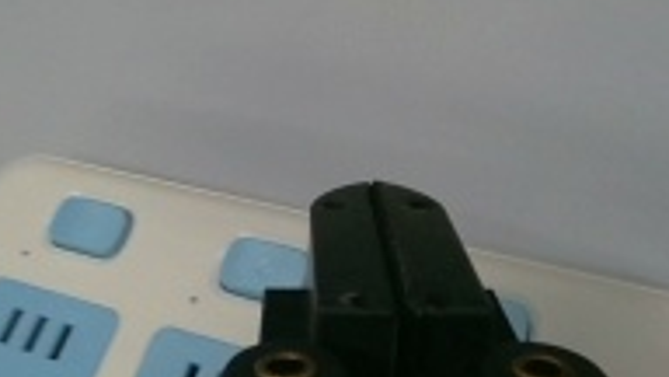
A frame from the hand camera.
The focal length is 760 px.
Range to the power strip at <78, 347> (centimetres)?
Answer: 14.8 cm
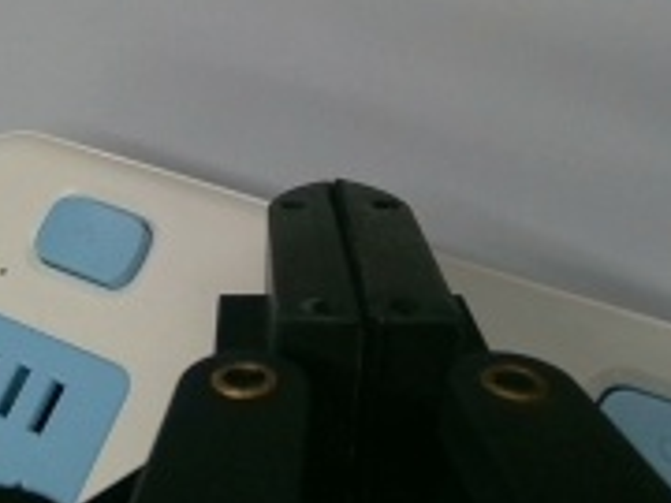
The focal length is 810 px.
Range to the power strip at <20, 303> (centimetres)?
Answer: 12.1 cm
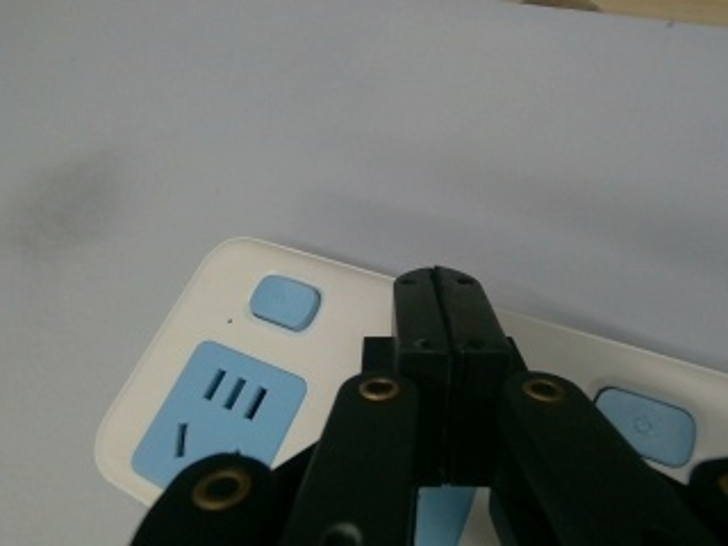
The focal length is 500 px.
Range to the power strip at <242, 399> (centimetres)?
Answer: 11.7 cm
